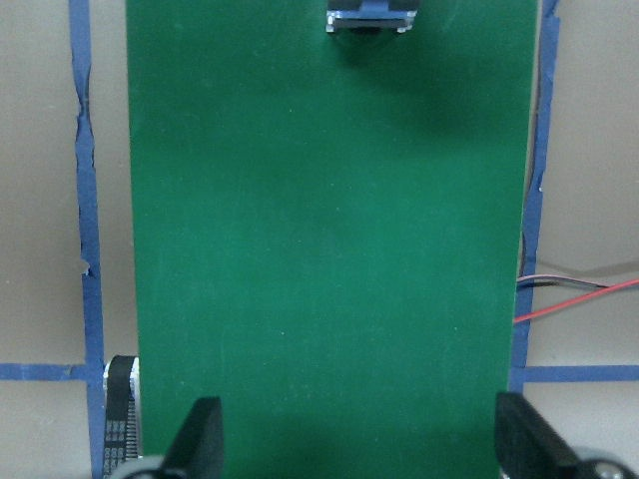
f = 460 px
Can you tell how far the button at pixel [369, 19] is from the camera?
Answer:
16.0cm or so.
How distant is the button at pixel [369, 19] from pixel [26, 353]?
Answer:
Roughly 24.7cm.
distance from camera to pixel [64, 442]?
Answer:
I'd estimate 26.5cm.
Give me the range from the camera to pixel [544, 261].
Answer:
25.6cm from the camera.
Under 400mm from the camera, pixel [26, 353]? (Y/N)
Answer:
Y
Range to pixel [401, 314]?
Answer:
It's roughly 18.4cm from the lens.
